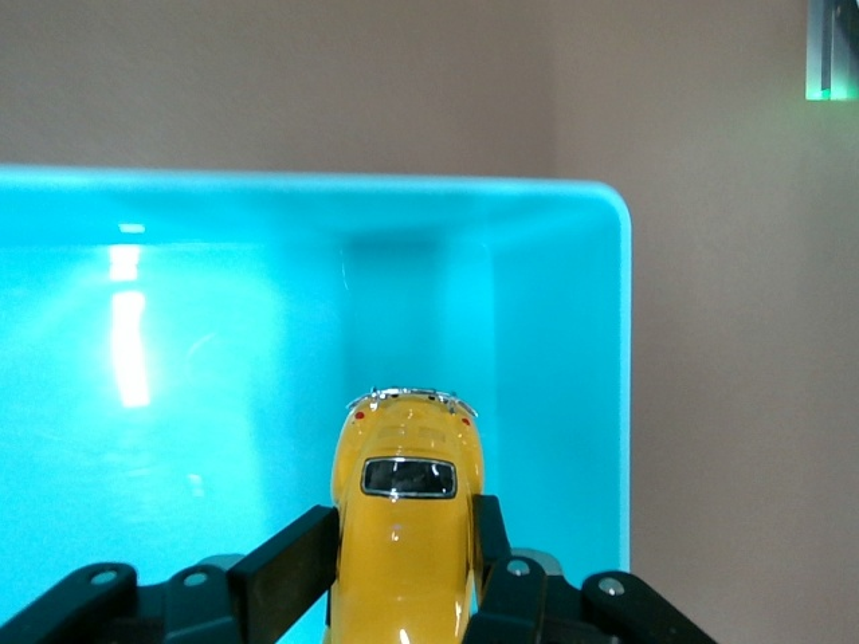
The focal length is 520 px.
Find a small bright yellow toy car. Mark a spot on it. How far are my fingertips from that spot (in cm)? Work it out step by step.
Where the fingertips would meet: pixel (400, 524), depth ≈ 16.4 cm
Small bright yellow toy car: pixel (407, 476), depth ≈ 14.0 cm
Ahead = object depth − fingertip depth = 14.0 − 16.4 = -2.4 cm
Right of the fingertips ≈ 0.3 cm
Down from the fingertips ≈ -2.2 cm
Total distance = √(ahead² + right² + down²) = √((-2.4)² + 0.3² + (-2.2)²) = 3.3 cm
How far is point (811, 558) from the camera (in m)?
0.36
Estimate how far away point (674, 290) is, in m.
0.31
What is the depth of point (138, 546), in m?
0.23
